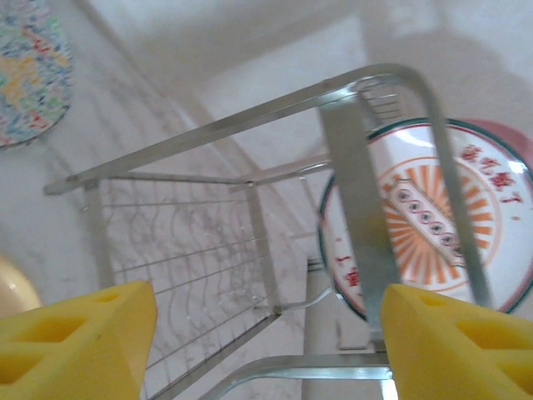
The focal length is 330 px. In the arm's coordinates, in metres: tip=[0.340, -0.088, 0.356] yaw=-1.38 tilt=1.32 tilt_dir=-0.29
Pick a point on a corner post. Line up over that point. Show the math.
Corner post: at (358, 209)
Going straight down, the gripper lands: left of the picture
Error right in the picture ≈ 0.127 m
Error up in the picture ≈ 0.089 m
Picture right, in the arm's axes = (cos(yaw), sin(yaw)) = (cos(-1.38), sin(-1.38)) = (0.190, -0.982)
Picture up, in the arm's axes = (-sin(yaw), cos(yaw)) = (0.982, 0.190)
Move = error right × picture right + error up × picture up = 0.127 × (0.190, -0.982) + 0.089 × (0.982, 0.190) = (0.112, -0.108) m
Goal = tip + move = (0.340, -0.088) + (0.112, -0.108) = (0.452, -0.196) m
Length of the move = √(0.112² + (-0.108)²) = 0.156 m
Lined up before the move (within 0.02 m)? 0.156 ≥ 0.02, so no
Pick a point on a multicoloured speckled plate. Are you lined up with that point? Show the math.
Multicoloured speckled plate: at (29, 76)
Going straight down, the gripper lands: left of the picture
Error right in the picture ≈ -0.003 m
Error up in the picture ≈ 0.285 m
Picture right, in the arm's axes = (cos(yaw), sin(yaw)) = (cos(-1.38), sin(-1.38)) = (0.190, -0.982)
Picture up, in the arm's axes = (-sin(yaw), cos(yaw)) = (0.982, 0.190)
Move = error right × picture right + error up × picture up = -0.003 × (0.190, -0.982) + 0.285 × (0.982, 0.190) = (0.279, 0.057) m
Goal = tip + move = (0.340, -0.088) + (0.279, 0.057) = (0.619, -0.031) m
Length of the move = √(0.279² + 0.057²) = 0.285 m
Lined up (within 0.02 m)? 0.285 ≥ 0.02, so no
